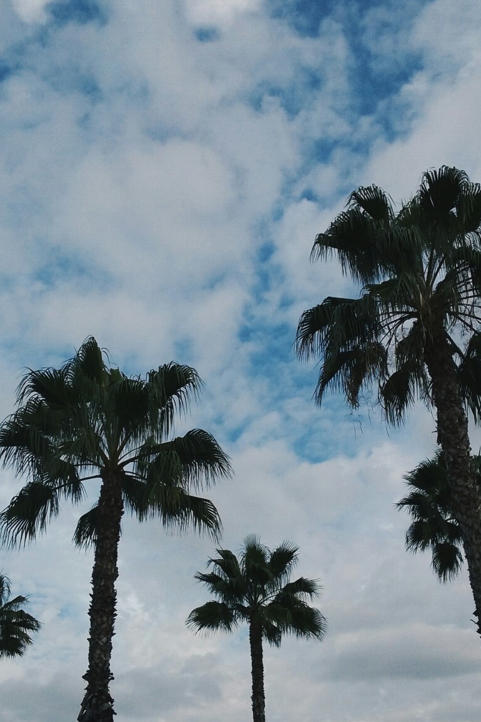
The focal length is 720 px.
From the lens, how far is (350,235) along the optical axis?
13.1 meters

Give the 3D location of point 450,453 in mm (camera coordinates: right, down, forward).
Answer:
(3468, 1520, 11870)

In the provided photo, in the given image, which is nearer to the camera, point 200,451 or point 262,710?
point 200,451

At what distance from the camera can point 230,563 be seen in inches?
933

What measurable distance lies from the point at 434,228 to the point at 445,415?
3460mm

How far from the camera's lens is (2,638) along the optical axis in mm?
26547

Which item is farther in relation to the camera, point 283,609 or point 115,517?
point 283,609

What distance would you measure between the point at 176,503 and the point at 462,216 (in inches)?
305

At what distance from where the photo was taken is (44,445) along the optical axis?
1395 centimetres

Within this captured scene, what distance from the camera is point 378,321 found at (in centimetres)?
1262

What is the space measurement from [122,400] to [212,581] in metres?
11.8

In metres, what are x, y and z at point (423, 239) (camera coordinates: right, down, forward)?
(3.28, -2.17, 12.84)

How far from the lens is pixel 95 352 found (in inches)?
599

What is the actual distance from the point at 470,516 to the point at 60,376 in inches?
313

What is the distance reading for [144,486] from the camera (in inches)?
569

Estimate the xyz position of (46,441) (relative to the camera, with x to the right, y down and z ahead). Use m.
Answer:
(-3.78, 1.56, 14.03)

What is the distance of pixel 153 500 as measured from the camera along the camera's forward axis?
1383cm

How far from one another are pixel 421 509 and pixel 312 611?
4772 mm

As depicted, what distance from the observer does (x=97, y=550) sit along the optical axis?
13.6 metres

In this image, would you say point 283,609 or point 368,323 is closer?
point 368,323

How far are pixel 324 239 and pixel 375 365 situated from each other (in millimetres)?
2658
